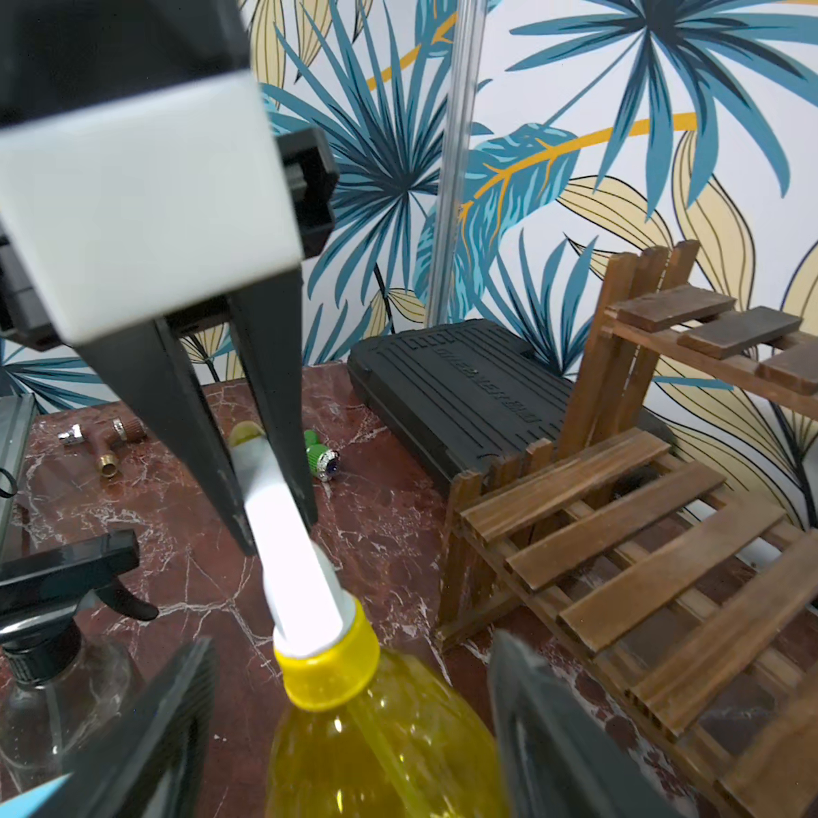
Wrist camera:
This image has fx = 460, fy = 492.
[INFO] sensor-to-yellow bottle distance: 13.5cm
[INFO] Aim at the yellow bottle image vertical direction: down
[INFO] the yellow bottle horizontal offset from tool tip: 0.9cm to the right
